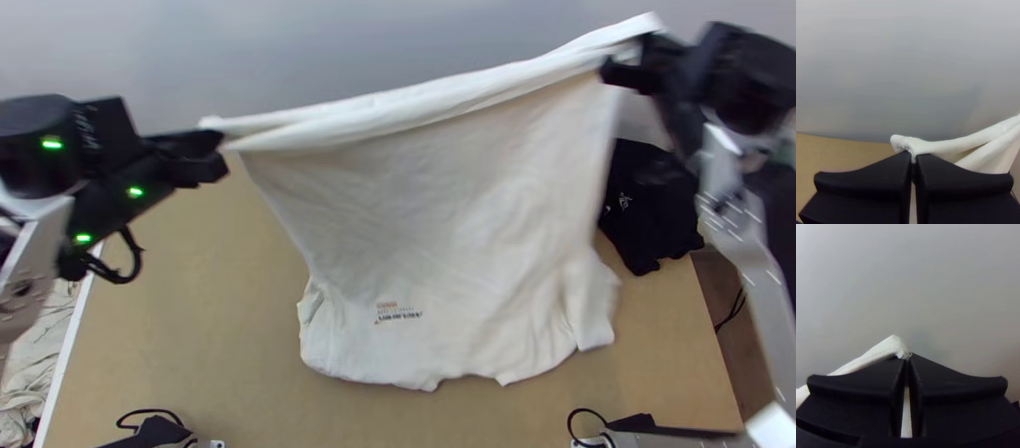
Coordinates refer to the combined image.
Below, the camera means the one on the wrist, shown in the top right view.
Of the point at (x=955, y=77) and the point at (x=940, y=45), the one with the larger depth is the point at (x=955, y=77).
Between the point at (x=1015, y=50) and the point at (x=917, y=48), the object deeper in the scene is the point at (x=1015, y=50).
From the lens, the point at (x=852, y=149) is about 22.5 inches away.
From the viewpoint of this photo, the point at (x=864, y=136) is 24.7 inches away.
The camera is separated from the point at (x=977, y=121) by 31.1 inches.
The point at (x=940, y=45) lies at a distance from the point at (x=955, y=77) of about 6.3 inches.
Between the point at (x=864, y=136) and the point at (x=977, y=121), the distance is 25.2 inches.
